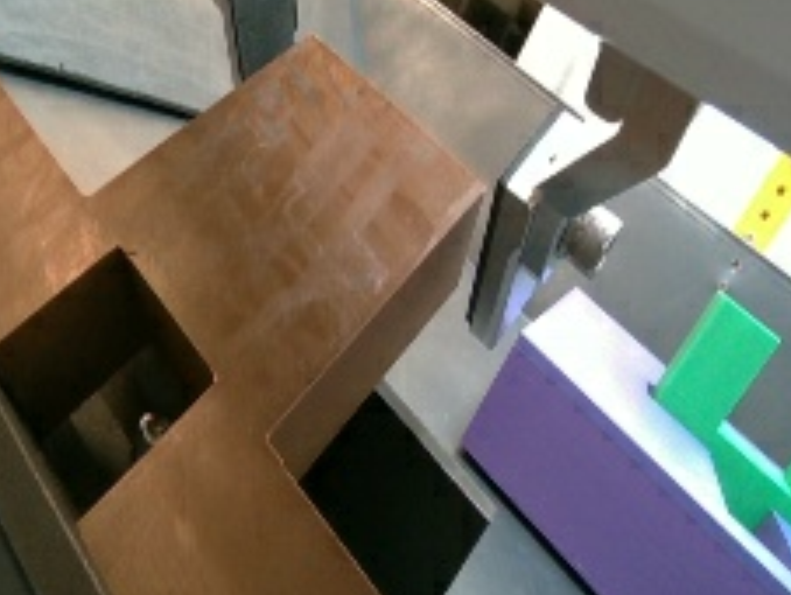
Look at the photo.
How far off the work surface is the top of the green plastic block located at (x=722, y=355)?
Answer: approximately 10.6 cm
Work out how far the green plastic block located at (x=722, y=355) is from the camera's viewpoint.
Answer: approximately 28.6 cm
